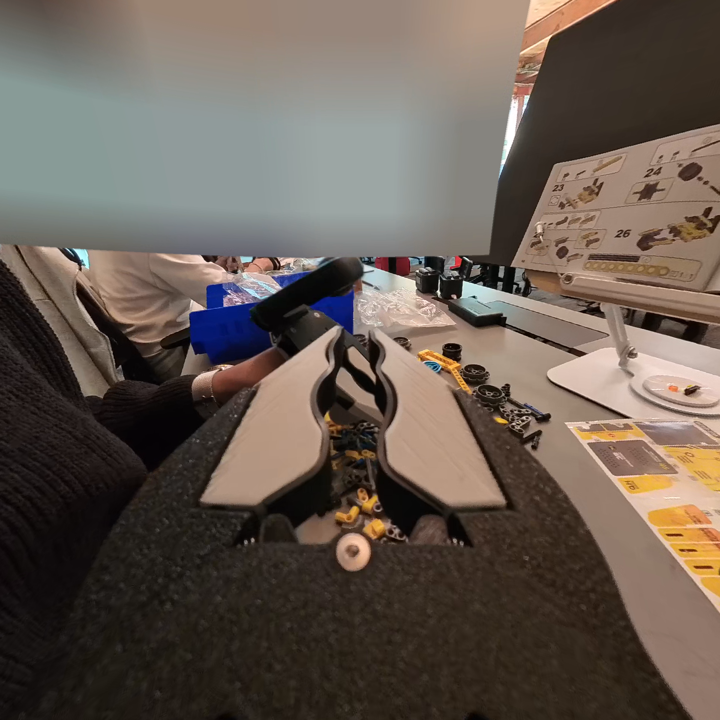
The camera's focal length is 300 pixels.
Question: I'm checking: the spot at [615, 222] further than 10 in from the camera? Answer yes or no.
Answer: Yes.

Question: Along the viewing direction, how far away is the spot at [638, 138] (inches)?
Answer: About 11.7 in.

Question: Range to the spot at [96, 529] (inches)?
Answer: About 8.3 in.

